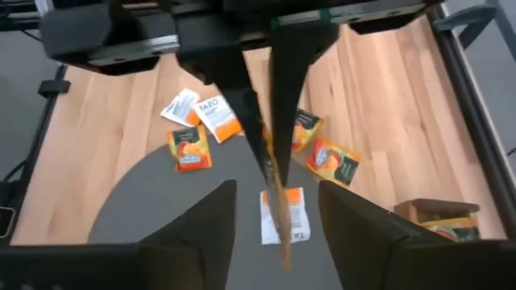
remaining fingertip advance to the orange-yellow tea sachet at [189, 146]? Tell me briefly. 12.0 inches ahead.
distance left right from fingers to the orange-yellow tea sachet at [189, 146]? Tell me briefly. 4.7 inches left, more or less.
